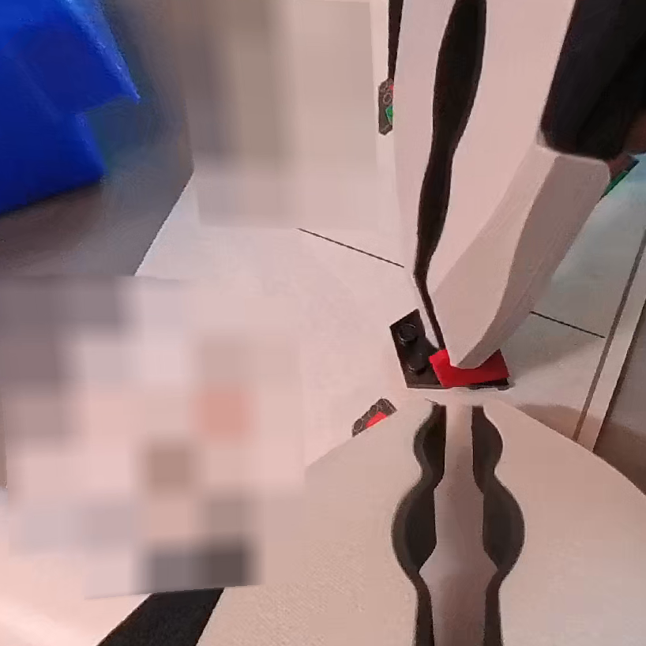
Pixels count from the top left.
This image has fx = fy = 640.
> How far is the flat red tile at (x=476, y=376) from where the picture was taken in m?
Around 0.152 meters
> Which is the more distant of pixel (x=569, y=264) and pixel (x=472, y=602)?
Pixel (x=569, y=264)
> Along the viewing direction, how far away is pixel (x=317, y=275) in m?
Around 0.179 meters
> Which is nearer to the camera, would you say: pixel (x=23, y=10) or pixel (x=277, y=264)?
Pixel (x=23, y=10)
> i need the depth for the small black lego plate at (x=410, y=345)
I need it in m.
Around 0.163 meters
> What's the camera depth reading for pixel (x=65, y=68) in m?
Around 0.166 meters
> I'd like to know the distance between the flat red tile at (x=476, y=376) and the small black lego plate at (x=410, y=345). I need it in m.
Around 0.020 meters
